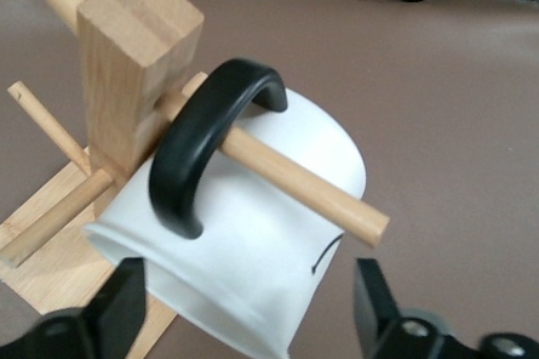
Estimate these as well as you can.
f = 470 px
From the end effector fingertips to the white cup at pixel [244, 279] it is 0.8 centimetres.
